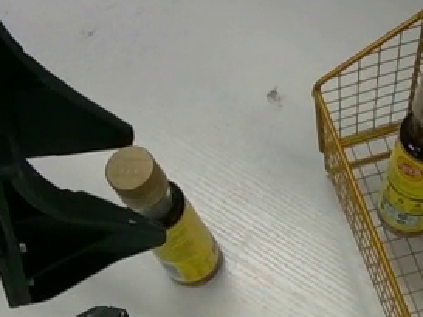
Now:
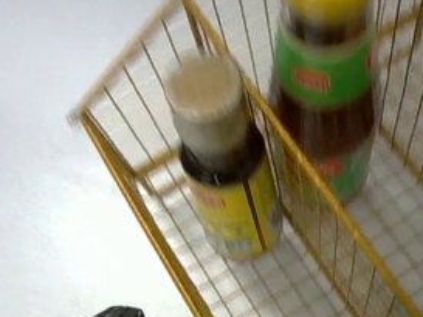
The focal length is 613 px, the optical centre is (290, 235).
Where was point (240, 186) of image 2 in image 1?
out of view
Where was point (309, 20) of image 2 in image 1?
out of view
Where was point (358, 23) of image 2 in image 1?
out of view
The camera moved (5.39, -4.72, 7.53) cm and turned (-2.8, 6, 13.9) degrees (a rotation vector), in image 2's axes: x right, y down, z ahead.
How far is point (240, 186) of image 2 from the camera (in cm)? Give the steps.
Match in image 1: out of view, so can't triangulate
Depth: about 25.7 cm
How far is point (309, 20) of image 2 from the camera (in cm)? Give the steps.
Match in image 1: out of view, so can't triangulate
Depth: about 19.9 cm
